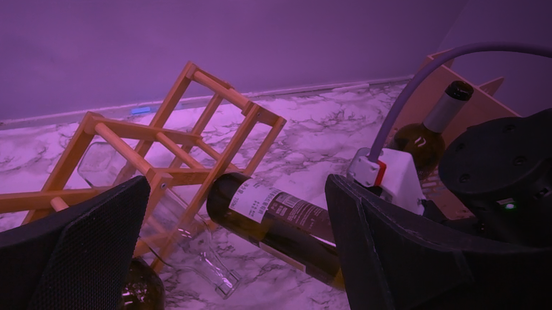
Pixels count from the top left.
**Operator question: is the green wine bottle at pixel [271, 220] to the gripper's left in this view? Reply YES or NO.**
NO

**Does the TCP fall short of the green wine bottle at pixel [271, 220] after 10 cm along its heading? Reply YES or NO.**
NO

